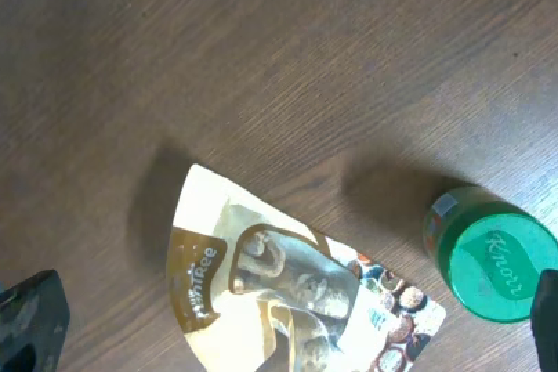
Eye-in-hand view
- the green-lidded jar side relative to gripper (left/right): Right
- Euclidean distance to the snack pouch from fingertips: 23.1 centimeters
- the green-lidded jar camera distance: 25.4 centimeters
